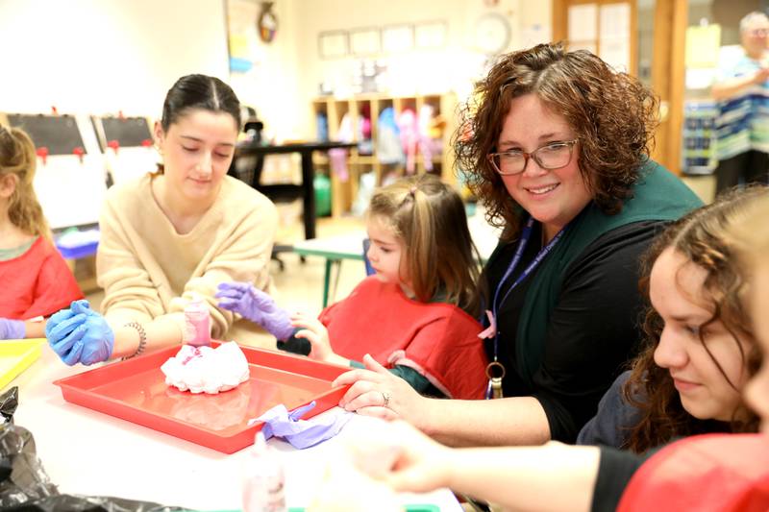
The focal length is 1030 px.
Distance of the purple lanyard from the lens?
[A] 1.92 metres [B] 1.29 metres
[A]

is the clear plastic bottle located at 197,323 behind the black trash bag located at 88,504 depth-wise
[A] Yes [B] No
[A]

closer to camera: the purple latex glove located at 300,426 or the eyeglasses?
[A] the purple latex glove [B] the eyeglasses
[A]

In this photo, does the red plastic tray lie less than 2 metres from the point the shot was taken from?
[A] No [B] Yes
[B]

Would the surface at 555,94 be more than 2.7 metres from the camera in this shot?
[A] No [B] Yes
[A]

